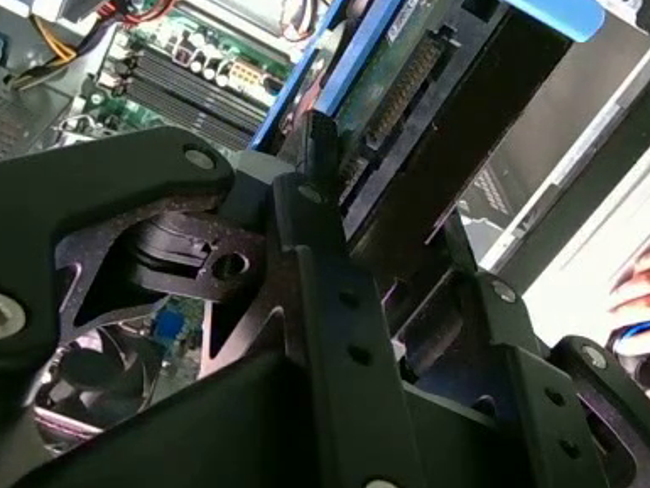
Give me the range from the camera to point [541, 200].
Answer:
313 mm
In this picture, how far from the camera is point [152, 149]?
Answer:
106 mm
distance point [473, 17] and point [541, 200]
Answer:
211 mm
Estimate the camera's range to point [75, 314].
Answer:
99 mm
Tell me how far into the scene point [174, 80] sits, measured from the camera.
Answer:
431 mm
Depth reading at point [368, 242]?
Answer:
131 mm
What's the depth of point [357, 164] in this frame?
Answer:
135 mm
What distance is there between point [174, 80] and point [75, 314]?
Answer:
358 mm
